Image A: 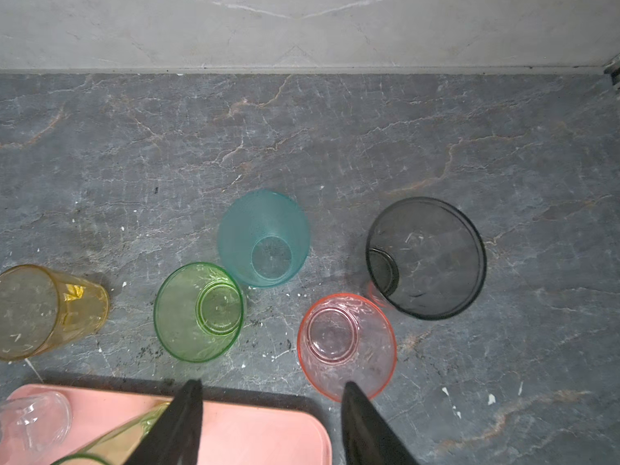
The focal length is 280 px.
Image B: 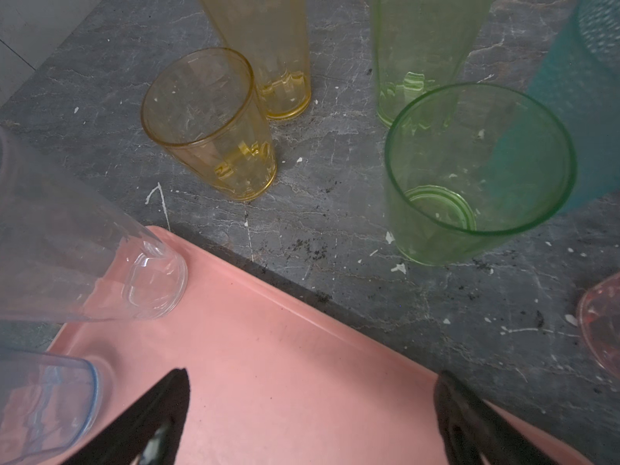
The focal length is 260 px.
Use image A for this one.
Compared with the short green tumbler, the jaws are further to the right in the image.
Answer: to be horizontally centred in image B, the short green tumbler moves left.
